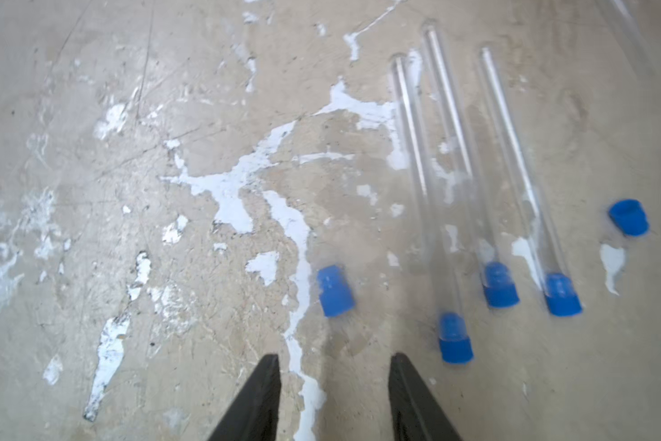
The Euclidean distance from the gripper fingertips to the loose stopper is 58 mm.
